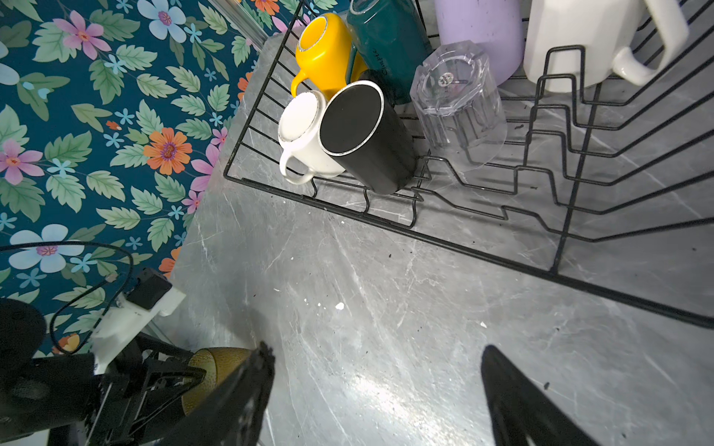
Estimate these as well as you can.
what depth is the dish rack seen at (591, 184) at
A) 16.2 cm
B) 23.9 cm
B)
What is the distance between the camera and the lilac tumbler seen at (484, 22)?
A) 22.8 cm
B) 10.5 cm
A)
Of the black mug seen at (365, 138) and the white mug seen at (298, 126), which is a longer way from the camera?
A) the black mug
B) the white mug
B)
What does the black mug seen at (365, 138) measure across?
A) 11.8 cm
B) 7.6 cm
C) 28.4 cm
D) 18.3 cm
B)
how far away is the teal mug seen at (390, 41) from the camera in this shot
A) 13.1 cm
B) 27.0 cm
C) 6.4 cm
B)
